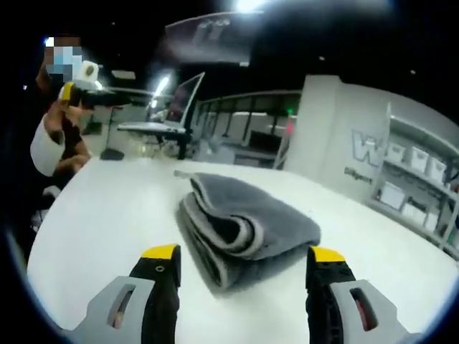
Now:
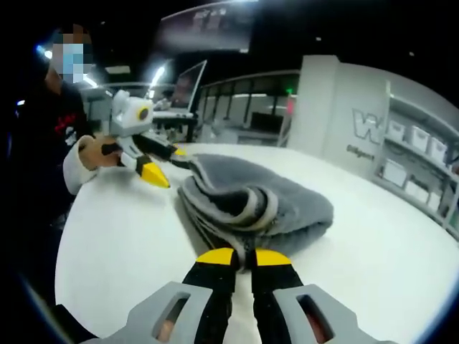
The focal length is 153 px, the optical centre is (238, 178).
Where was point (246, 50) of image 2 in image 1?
[246, 64]
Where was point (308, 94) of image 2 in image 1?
[308, 115]
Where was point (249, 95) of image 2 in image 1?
[250, 113]
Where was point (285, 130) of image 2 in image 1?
[282, 151]
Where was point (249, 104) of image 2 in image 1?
[248, 122]
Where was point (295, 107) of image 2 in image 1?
[295, 128]
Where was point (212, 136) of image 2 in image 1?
[209, 152]
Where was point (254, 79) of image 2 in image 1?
[256, 97]
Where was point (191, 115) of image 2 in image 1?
[183, 130]
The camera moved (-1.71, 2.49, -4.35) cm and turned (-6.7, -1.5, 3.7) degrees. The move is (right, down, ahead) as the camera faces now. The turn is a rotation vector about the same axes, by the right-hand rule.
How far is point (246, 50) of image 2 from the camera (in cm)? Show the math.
In image 1: (246, 64)
Lens distortion: too large to triangulate
Depth by eye ≈ 43.9 cm
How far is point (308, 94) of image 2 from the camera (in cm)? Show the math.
In image 1: (308, 115)
Lens distortion: too large to triangulate
Depth by eye ≈ 226.4 cm
